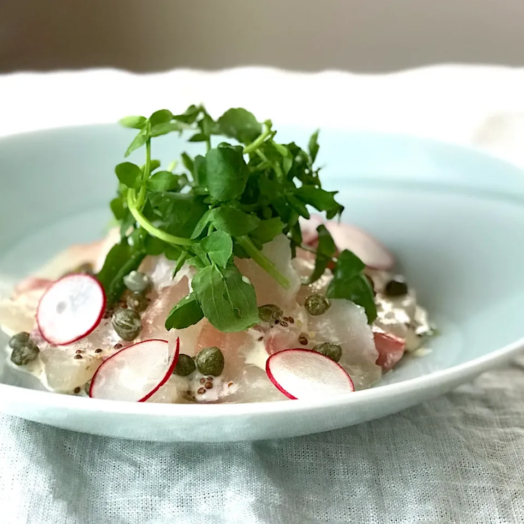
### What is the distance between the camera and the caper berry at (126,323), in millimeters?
279 millimeters.

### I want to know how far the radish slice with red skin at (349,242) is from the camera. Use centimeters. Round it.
33 centimeters.

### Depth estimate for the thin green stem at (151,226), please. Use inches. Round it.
11 inches.

